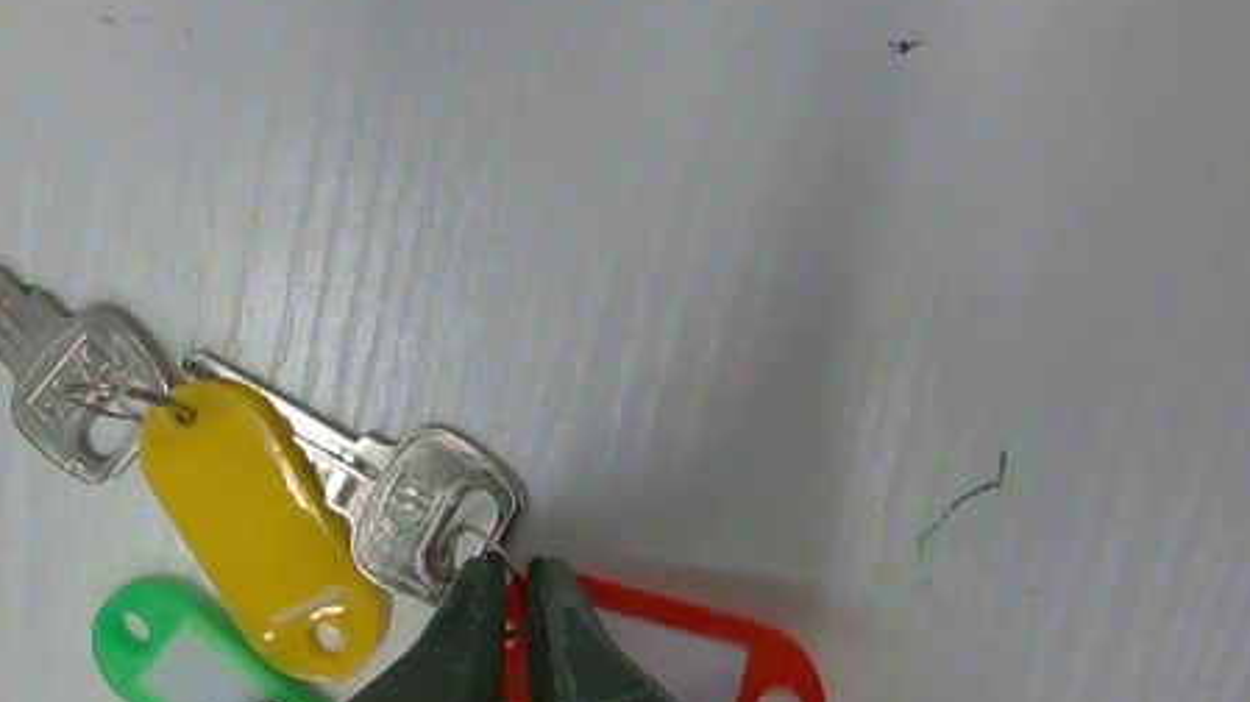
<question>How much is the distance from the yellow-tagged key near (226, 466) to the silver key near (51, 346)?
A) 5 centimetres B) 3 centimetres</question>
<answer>B)</answer>
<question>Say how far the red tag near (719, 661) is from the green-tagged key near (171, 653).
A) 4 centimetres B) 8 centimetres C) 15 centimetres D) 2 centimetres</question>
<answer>B)</answer>
